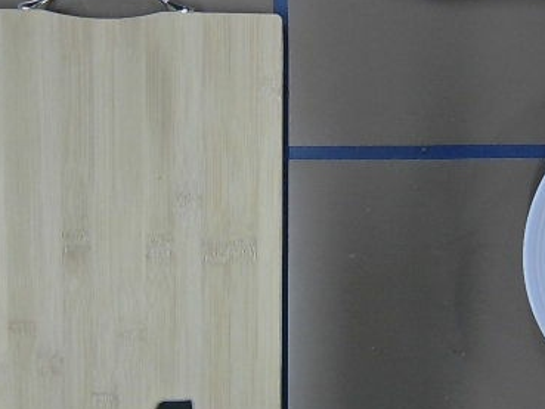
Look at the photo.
So how far away from us is the spot at pixel (265, 247) in this picture in inches? 19.0 inches
how far the spot at pixel (81, 346) from the spot at pixel (111, 287)
Measure in inches. 1.9 inches
depth of the spot at pixel (114, 117)
Measure in inches. 18.8 inches
Distance from camera to the spot at pixel (495, 107): does it exceed 10 inches? yes
what is distance of the spot at pixel (136, 282) to the camera
Measure in inches. 19.3 inches
Now find how far the spot at pixel (495, 107) is from the spot at pixel (114, 117). Measure in inches. 10.4 inches
What's the depth to the spot at pixel (403, 110) in inches? 18.7 inches
Please report the distance between the lens and the spot at pixel (81, 346). Measure in inches. 19.6 inches
